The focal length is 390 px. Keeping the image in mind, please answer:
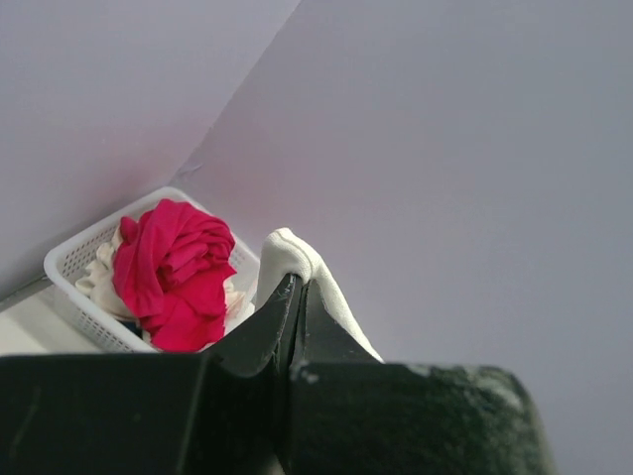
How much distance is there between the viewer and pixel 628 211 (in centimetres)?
63.1

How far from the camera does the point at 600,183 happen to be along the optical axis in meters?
0.623

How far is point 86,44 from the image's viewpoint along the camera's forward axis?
0.324m

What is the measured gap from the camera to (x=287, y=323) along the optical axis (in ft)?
0.315

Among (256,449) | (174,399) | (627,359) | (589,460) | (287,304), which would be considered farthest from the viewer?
(589,460)

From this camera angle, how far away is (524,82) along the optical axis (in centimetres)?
59.0

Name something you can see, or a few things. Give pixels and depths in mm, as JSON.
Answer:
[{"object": "basket", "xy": [90, 314], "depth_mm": 490}]

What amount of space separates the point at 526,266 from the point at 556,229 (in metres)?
0.083

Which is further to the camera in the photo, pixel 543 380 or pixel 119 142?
pixel 543 380

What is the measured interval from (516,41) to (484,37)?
45 millimetres

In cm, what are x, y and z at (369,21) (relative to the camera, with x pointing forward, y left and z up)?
(60.8, -8.3, 33.7)

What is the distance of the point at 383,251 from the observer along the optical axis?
76.1 centimetres

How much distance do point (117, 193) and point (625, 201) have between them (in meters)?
0.816

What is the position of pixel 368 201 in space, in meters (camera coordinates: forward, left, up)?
(0.728, -0.097, 0.066)

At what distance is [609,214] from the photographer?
0.639 m

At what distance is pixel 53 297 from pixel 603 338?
3.136ft

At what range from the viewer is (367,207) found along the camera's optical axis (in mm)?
733

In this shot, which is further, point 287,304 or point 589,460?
point 589,460
